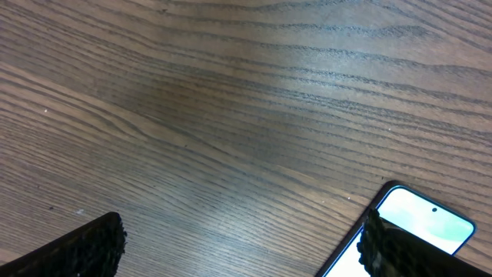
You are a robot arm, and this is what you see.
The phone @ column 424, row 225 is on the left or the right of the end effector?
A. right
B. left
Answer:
A. right
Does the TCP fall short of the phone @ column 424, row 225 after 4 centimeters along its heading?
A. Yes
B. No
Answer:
A. Yes
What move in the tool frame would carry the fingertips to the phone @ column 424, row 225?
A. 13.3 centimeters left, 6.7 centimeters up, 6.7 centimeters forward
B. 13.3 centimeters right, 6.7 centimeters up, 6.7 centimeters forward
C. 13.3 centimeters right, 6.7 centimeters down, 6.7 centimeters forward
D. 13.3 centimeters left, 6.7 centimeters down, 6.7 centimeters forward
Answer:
C. 13.3 centimeters right, 6.7 centimeters down, 6.7 centimeters forward
